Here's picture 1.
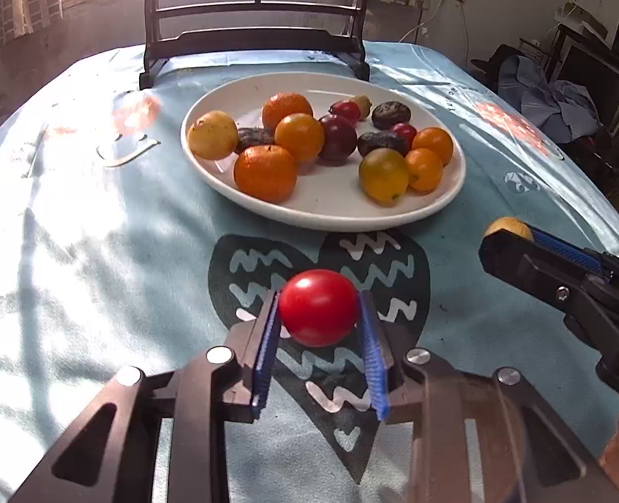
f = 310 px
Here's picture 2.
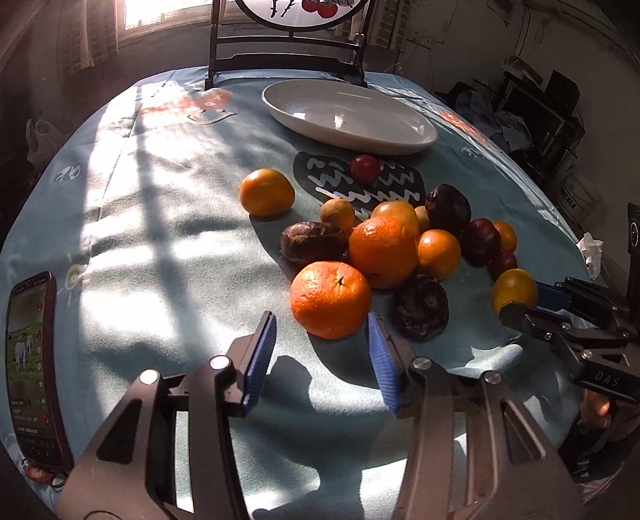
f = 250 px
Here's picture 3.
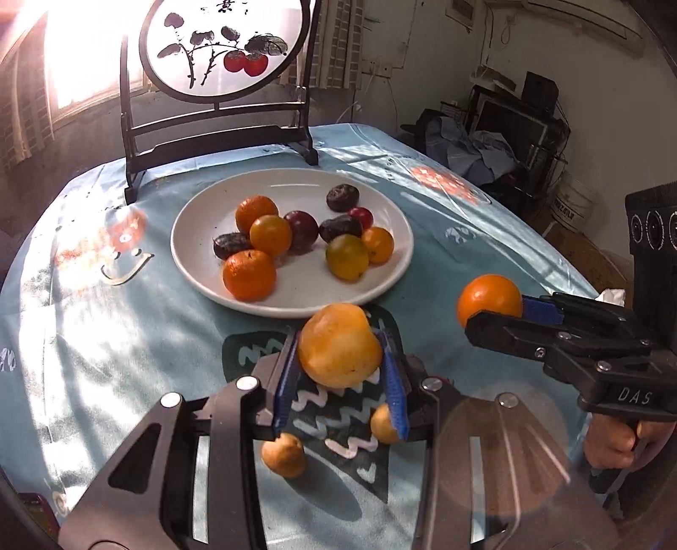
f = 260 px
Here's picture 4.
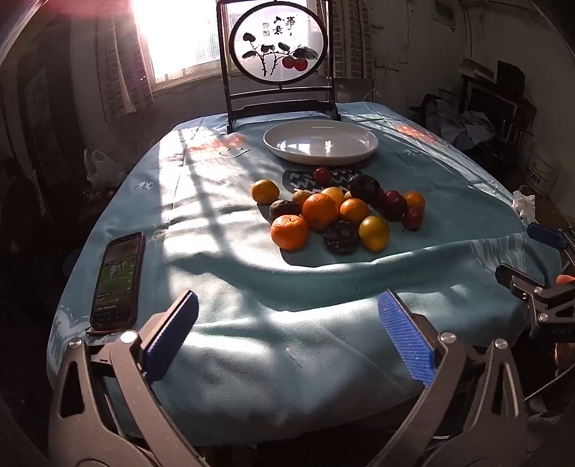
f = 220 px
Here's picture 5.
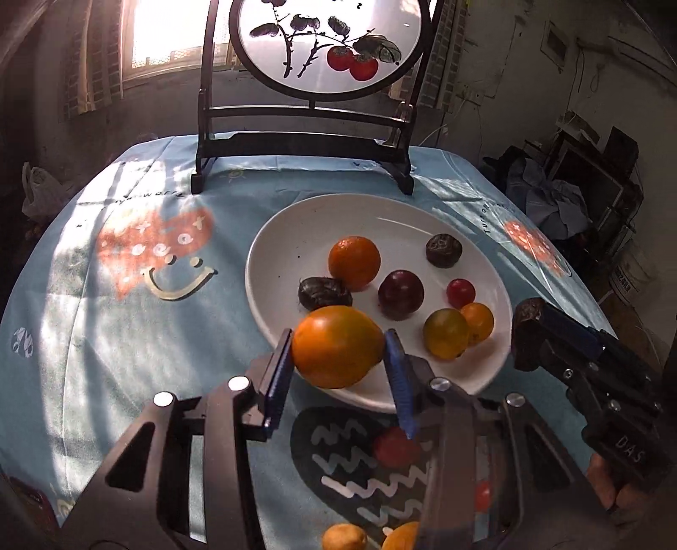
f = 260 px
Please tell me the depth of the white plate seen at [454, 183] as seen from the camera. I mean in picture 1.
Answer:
Looks like 8.6 in.
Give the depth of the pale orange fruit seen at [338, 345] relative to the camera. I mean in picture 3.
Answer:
About 4.0 in from the camera.
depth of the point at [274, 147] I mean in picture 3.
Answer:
Close to 20.9 in.
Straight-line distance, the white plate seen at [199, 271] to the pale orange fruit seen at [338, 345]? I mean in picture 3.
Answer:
They're about 6.7 in apart.
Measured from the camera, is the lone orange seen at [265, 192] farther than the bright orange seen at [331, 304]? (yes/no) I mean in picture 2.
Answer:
Yes
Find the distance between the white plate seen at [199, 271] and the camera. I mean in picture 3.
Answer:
It's 8.3 in away.
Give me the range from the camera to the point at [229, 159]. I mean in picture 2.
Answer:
8.9 in.
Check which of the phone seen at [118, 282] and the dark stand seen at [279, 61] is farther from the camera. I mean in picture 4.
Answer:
The dark stand, I'd say.
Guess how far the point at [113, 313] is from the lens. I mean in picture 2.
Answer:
Around 4.6 in.
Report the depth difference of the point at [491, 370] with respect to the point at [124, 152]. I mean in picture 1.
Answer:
Roughly -3.5 in.
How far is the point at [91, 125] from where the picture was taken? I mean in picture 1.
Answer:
It's 10.6 in away.
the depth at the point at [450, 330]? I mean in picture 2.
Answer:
Roughly 6.0 in from the viewpoint.
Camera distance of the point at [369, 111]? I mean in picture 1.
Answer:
Looks like 12.4 in.
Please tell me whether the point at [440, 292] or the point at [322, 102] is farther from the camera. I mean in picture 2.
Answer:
Looks like the point at [322, 102].
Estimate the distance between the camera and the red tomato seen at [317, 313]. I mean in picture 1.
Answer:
4.2 in.
